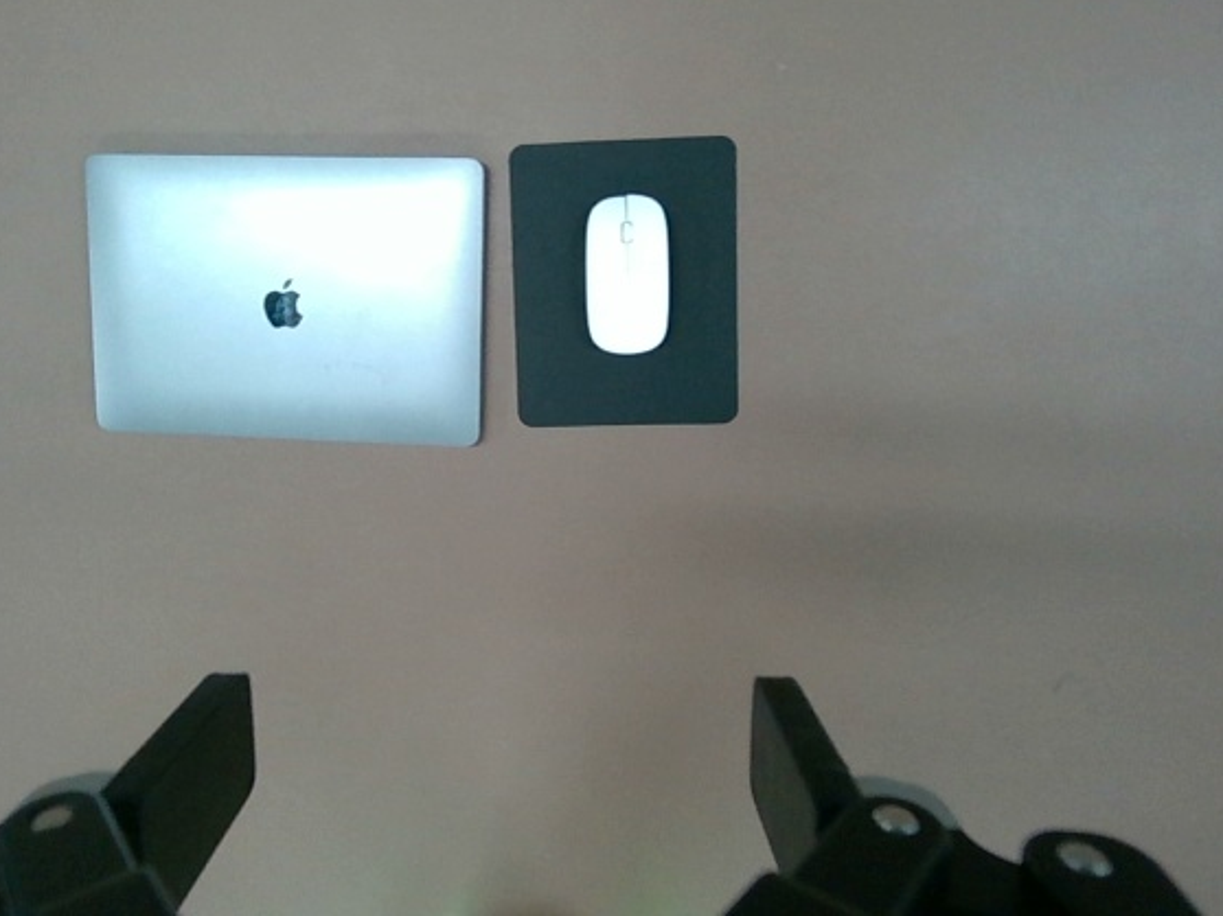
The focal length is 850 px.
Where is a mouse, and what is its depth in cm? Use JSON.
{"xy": [627, 231], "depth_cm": 61.2}
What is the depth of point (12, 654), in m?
0.700
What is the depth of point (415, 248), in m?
0.624
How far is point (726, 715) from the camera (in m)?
0.666
